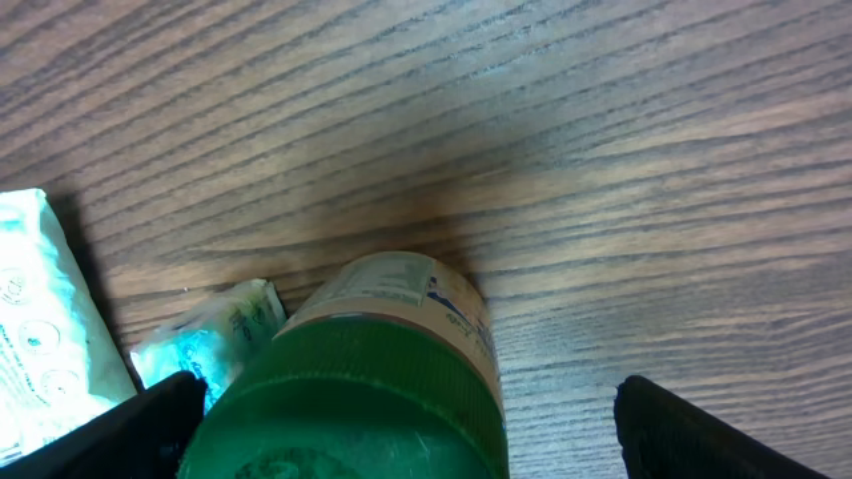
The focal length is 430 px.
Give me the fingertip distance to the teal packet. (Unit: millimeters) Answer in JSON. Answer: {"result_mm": 63}
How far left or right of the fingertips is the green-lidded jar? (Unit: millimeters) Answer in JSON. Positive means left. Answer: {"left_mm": 10}
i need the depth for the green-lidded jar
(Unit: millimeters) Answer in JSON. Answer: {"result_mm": 71}
